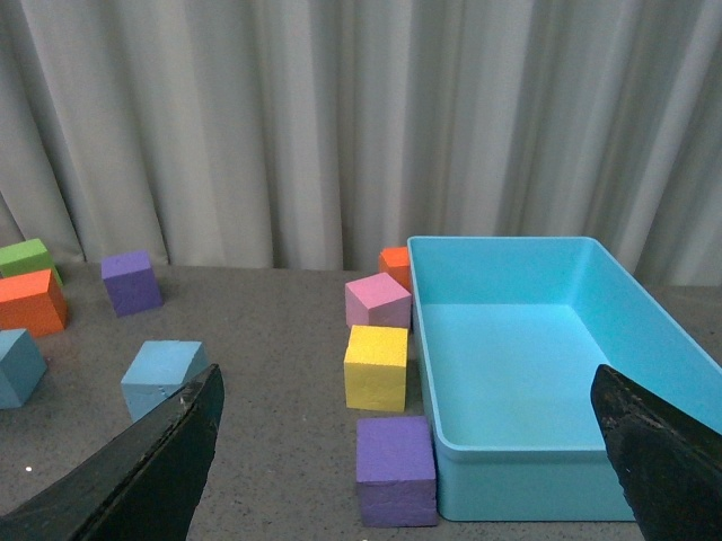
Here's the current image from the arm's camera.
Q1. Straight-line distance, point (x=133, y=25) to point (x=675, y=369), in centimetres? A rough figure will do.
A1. 72

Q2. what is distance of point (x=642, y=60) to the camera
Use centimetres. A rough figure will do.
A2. 58

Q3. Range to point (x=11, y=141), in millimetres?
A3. 620

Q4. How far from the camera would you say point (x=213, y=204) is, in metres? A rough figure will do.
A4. 0.67

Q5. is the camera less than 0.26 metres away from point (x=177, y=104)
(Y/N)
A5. N

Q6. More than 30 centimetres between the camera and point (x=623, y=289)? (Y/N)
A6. Y

